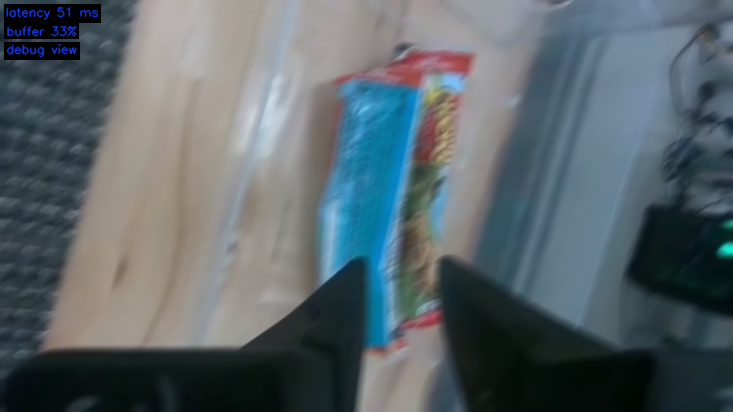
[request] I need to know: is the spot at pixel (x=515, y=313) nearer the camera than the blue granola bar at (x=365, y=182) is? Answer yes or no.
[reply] Yes
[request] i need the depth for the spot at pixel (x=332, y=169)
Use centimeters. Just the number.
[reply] 14.7
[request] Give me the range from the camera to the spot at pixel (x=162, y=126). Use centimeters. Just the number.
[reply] 13.4
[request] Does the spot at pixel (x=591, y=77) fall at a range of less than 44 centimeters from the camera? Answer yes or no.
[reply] Yes
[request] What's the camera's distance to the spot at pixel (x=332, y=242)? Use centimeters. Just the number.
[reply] 15.5
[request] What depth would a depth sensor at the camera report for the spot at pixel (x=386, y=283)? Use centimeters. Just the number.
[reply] 16.1
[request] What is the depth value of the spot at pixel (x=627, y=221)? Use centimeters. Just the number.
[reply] 212.4
